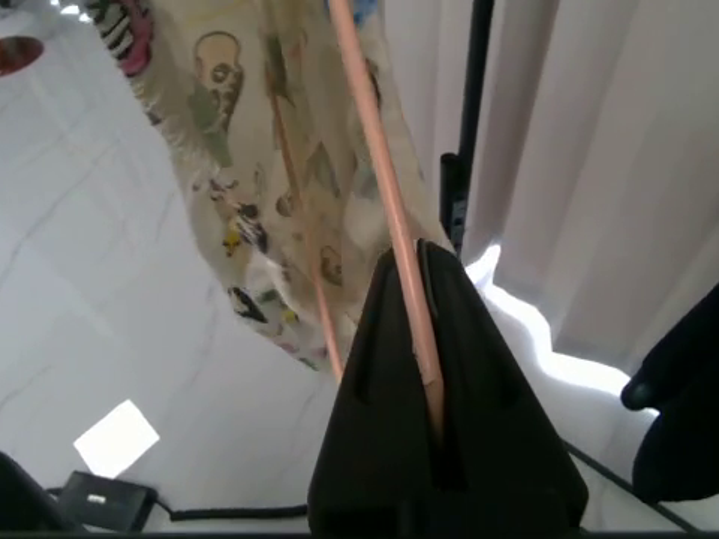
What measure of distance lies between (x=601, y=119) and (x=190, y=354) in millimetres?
1123

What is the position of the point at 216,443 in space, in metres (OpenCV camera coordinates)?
(-0.342, 0.416, 1.153)

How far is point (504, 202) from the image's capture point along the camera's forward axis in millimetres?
1268

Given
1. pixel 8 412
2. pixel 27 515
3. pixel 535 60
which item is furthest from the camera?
pixel 8 412

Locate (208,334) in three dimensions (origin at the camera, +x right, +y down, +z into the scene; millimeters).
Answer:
(-412, 178, 1325)

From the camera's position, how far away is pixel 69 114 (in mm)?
1985

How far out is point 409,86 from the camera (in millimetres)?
1212

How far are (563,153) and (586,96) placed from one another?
0.145 meters

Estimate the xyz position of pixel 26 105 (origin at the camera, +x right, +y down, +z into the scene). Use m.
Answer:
(-1.429, -0.703, 2.069)

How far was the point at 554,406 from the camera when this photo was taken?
1.127 metres

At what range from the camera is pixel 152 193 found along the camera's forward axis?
165.3 centimetres

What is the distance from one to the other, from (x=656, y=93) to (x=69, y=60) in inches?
95.14

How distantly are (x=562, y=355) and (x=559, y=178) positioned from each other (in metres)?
0.433

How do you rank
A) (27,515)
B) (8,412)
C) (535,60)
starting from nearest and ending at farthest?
1. (27,515)
2. (535,60)
3. (8,412)

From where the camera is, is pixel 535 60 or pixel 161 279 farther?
pixel 161 279

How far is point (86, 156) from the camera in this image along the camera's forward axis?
5.963 ft

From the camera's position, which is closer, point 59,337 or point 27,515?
point 27,515

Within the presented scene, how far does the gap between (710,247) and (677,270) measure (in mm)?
95

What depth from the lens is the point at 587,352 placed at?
1.161m

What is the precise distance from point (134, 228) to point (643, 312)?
1493 mm

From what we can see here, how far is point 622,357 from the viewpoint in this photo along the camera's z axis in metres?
1.130

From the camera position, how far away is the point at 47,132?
1938 mm
